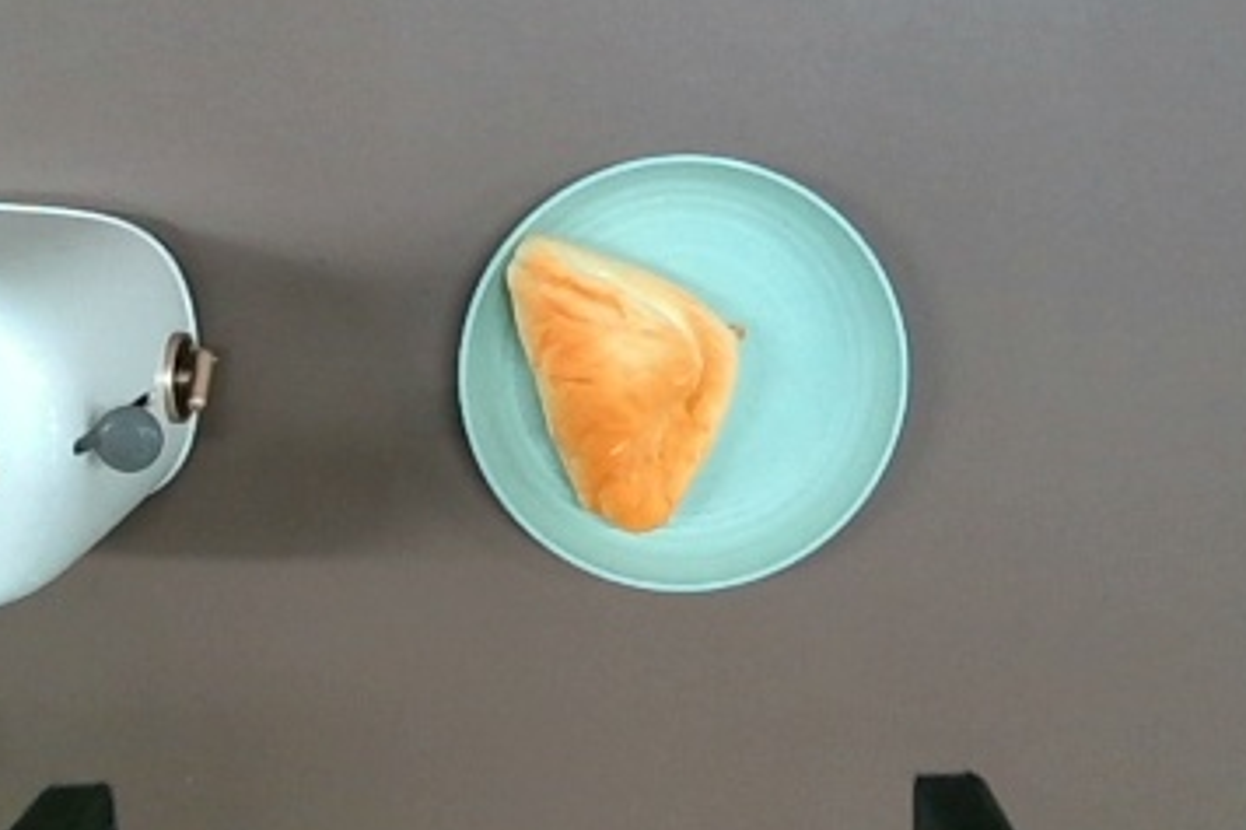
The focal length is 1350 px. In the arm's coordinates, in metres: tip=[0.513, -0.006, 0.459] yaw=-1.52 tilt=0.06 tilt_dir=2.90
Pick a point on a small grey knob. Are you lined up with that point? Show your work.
Small grey knob: at (124, 443)
Going straight down, the gripper lands at: (612, 239)
Offset right in the image ≈ -0.171 m
Offset up in the image ≈ -0.051 m
Image right, in the arm's axes = (cos(yaw), sin(yaw)) = (cos(-1.52), sin(-1.52)) = (0.051, -0.999)
Image up, in the arm's axes = (-sin(yaw), cos(yaw)) = (0.999, 0.051)
Move = offset right * image right + offset up * image up = -0.171 * (0.051, -0.999) + (-0.051) * (0.999, 0.051) = (-0.060, 0.168) m
Target = tip + move = (0.513, -0.006) + (-0.060, 0.168) = (0.453, 0.162) m
Length of the move = sqrt((-0.060)^2 + 0.168^2) = 0.178 m
Lined up (within 0.02 m)? 0.178 >= 0.02, so no
